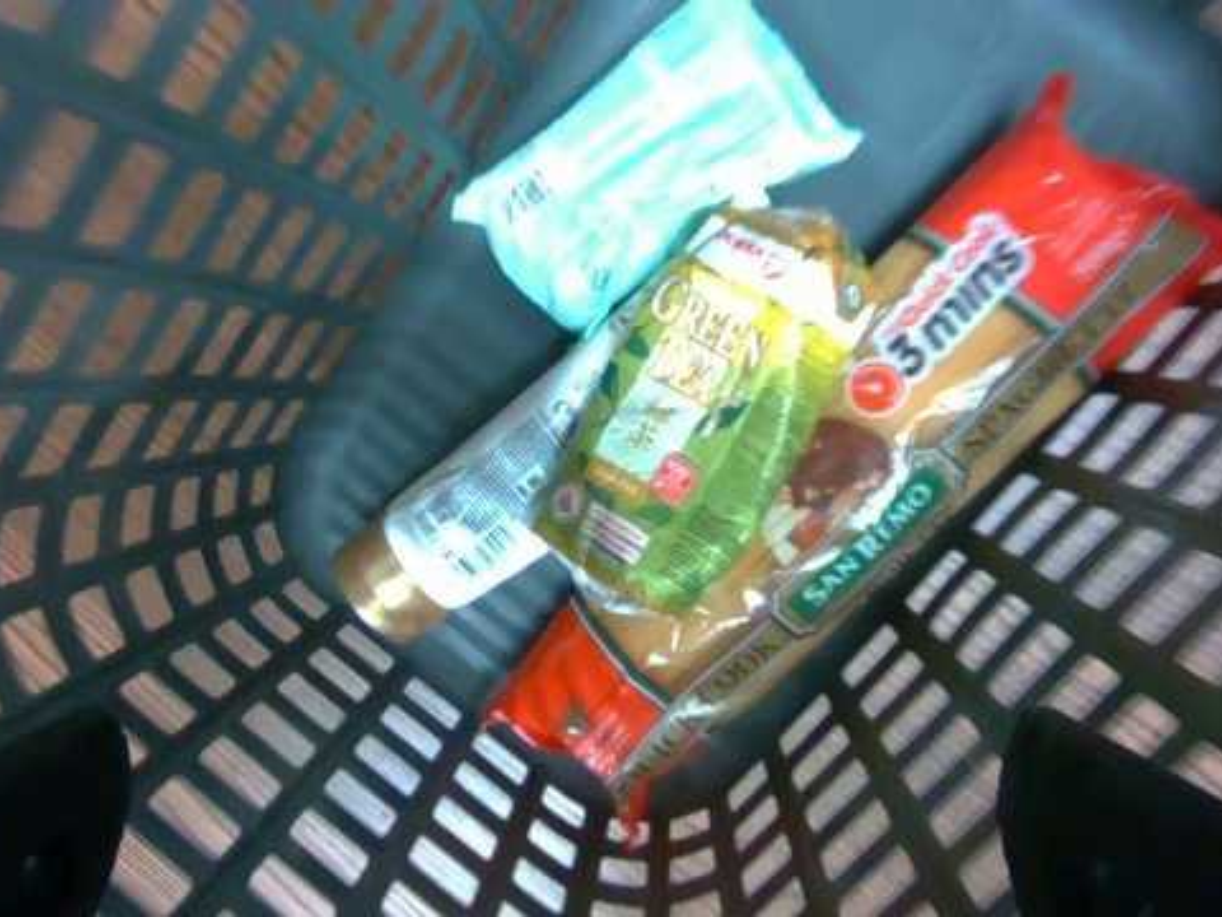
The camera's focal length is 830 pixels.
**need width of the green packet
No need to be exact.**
My estimate is 7 cm.

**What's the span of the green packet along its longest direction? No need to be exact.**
Probably 14 cm.

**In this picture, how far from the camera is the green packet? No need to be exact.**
That's 27 cm.

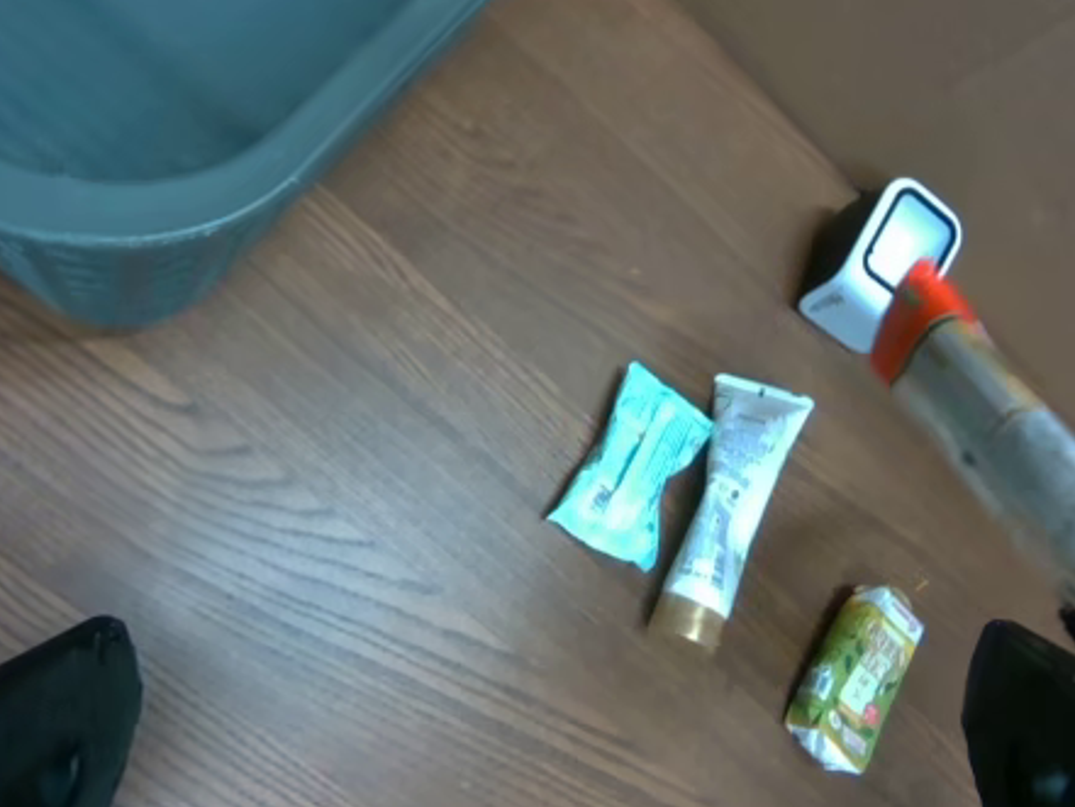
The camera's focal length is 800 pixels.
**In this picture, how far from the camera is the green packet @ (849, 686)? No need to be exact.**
That's 57 cm.

